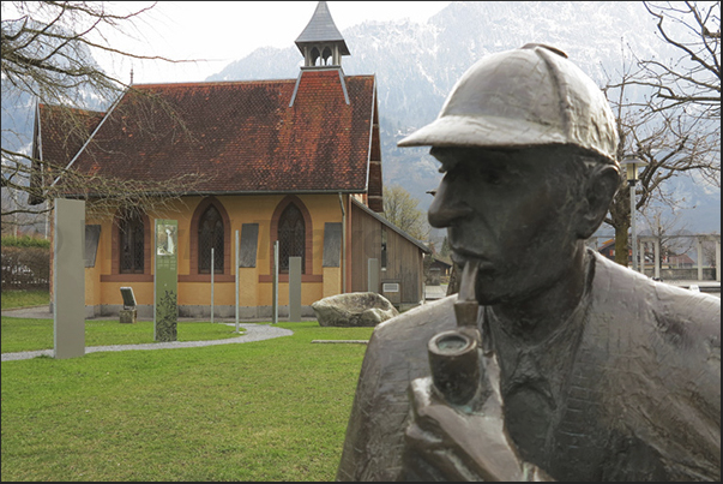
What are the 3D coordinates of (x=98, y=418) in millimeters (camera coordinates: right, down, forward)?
(-3374, 2264, 8422)

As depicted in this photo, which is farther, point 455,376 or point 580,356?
point 580,356

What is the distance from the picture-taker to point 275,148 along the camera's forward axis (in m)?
27.6

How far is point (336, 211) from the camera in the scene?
26719 mm

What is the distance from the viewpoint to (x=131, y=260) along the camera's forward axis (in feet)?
91.8

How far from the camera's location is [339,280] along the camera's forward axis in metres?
25.7

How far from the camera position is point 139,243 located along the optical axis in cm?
2805

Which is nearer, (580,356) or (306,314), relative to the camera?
(580,356)

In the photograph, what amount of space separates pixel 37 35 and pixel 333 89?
18.4 metres

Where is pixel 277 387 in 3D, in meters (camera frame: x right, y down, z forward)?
(-1.32, 2.28, 10.30)

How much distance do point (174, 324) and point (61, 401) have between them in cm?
713

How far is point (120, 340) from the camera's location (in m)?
16.2

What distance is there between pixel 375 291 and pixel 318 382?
1564 centimetres

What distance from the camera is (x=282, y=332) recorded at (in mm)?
19125

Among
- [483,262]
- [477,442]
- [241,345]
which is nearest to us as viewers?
[477,442]

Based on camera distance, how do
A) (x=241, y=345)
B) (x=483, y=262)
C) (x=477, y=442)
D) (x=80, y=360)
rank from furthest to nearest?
(x=241, y=345) → (x=80, y=360) → (x=483, y=262) → (x=477, y=442)

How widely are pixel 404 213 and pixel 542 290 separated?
216 feet

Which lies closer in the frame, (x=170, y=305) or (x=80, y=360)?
(x=80, y=360)

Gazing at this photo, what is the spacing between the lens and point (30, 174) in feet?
44.8

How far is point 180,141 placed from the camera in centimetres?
2845

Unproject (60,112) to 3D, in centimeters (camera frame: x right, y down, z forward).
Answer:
(-627, -270, 1366)

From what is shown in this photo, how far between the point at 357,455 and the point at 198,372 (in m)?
10.4

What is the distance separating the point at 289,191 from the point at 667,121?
48.4 feet
